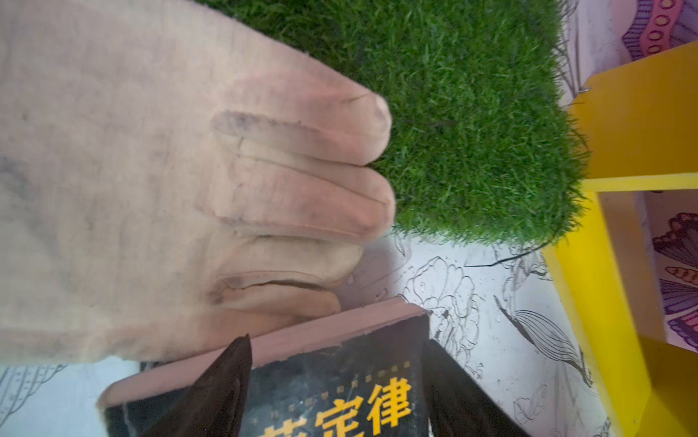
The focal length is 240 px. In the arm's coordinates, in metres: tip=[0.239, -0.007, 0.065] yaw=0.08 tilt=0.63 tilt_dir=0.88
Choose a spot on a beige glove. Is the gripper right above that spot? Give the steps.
Beige glove: pixel (192, 202)
Spot straight below the gripper: (296, 312)
Gap right in the image ≈ -0.047 m
Gap up in the image ≈ 0.055 m
Image right, in the arm's axes = (cos(yaw), sin(yaw)) = (cos(0.08), sin(0.08)) = (0.997, 0.080)
Image up, in the arm's axes = (-sin(yaw), cos(yaw)) = (-0.080, 0.997)
Move = gap right * image right + gap up * image up = -0.047 * (0.997, 0.080) + 0.055 * (-0.080, 0.997) = (-0.051, 0.051) m
New position = tip + move = (0.239, -0.007) + (-0.051, 0.051) = (0.188, 0.044) m
Length of the move = sqrt((-0.051)^2 + 0.051^2) = 0.072 m
Lined up (within 0.02 m)? 0.072 >= 0.02, so no
